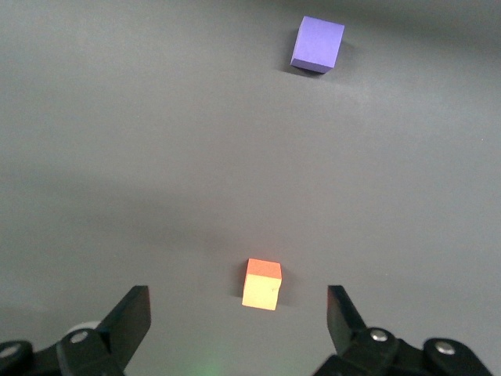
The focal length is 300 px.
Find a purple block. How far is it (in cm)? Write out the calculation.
Location: (318, 44)
Edges: (296, 40), (338, 50)
Size in the image = sqrt((338 - 296)^2 + (50 - 40)^2) = 43 px
Real size ≈ 6.4 cm
Distance = focal length * real size / size in the image = 300 * 6.4 / 43 = 44.7 cm
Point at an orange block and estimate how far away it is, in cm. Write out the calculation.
Location: (262, 283)
Edges: (258, 307), (266, 261)
Size in the image = sqrt((266 - 258)^2 + (307 - 261)^2) = 47 px
Real size ≈ 8.2 cm
Distance = focal length * real size / size in the image = 300 * 8.2 / 47 = 52.3 cm
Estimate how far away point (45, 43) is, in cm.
50.6
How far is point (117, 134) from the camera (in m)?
0.534
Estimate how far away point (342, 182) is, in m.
0.541
